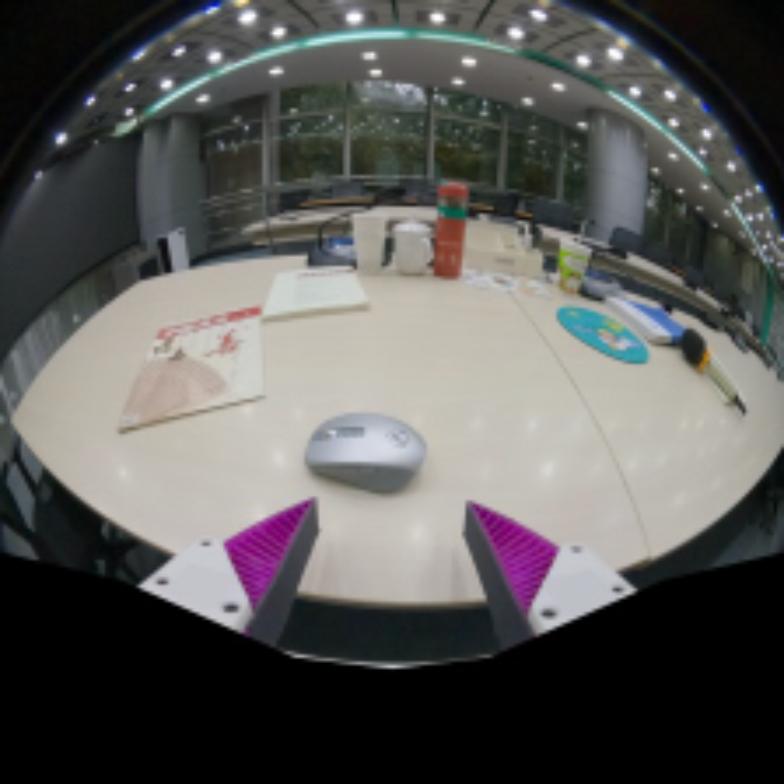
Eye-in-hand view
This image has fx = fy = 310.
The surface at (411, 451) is 1.1 inches above the table.
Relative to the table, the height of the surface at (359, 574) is 0.0 inches.
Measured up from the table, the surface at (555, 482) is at 0.0 inches.
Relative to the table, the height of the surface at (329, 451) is 0.9 inches.
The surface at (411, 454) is 1.0 inches above the table.
